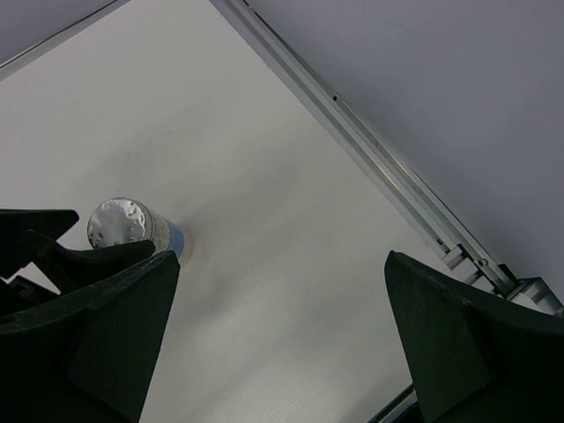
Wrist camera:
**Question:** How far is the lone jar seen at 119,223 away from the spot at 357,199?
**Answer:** Best guess: 11.5 inches.

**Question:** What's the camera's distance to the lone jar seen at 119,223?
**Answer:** Roughly 12.3 inches.

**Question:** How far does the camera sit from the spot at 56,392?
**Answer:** 2.9 inches, roughly.

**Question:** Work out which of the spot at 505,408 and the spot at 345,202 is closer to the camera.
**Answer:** That's the spot at 505,408.

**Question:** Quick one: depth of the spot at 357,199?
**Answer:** It's about 18.2 inches away.

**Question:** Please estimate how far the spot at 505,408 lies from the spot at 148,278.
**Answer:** The distance is about 4.1 inches.

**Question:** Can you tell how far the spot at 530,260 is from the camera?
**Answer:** About 16.6 inches.

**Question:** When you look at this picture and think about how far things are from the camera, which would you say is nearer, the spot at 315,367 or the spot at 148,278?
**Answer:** The spot at 148,278.

